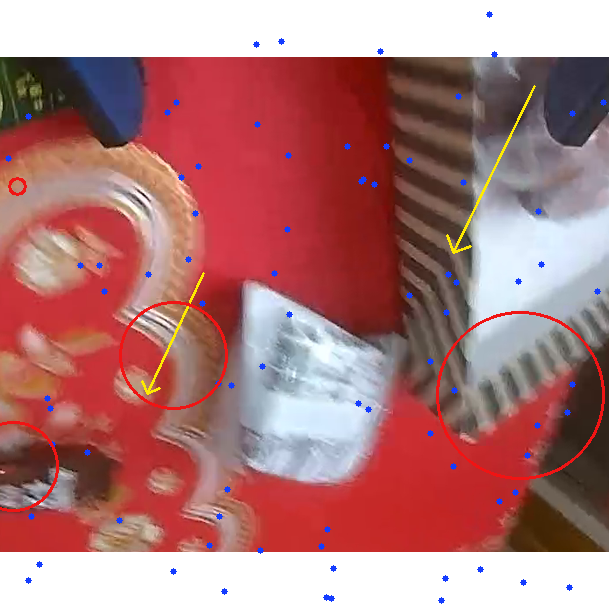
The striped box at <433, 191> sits 15 centimeters from the camera.
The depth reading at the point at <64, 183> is 12 centimeters.
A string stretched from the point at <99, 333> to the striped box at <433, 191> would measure 10 centimeters.
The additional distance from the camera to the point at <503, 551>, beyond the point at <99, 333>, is 50 centimeters.
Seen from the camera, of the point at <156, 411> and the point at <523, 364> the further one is the point at <523, 364>.
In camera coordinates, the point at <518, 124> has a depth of 14 centimeters.
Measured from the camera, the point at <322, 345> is 16 centimeters away.
